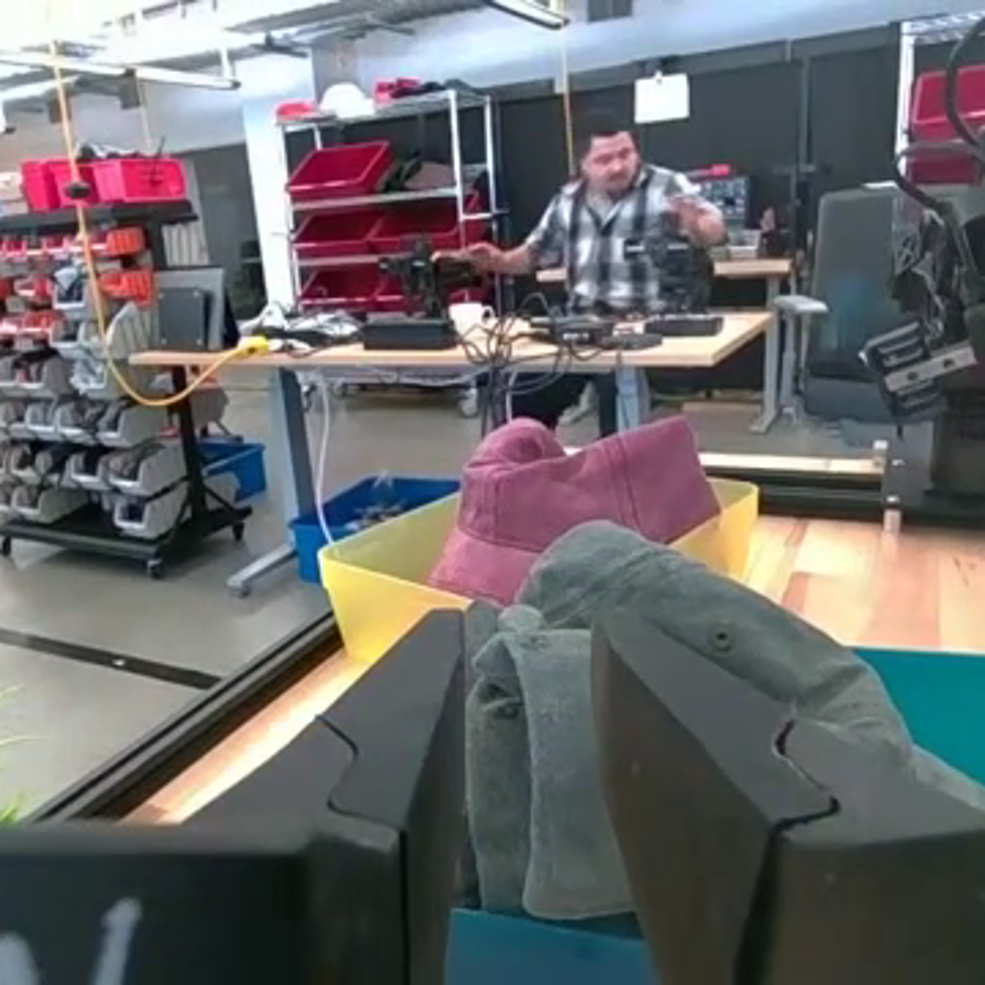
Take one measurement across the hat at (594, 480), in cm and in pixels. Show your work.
True size ≈ 15.1 cm
Endpoints: (450, 536), (693, 442)
Apparent size = sqrt((693 - 450)^2 + (536 - 442)^2) = 261 px
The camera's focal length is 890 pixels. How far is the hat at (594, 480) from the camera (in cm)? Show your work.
Depth = focal length * true size / apparent size = 890 * 15.1 / 261 = 51.5 cm
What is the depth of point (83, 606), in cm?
302.1
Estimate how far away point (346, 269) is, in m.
4.944
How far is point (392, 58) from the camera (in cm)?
528.9
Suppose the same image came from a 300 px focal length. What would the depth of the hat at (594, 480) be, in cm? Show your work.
Depth = focal length * true size / apparent size = 300 * 15.1 / 261 = 17.4 cm
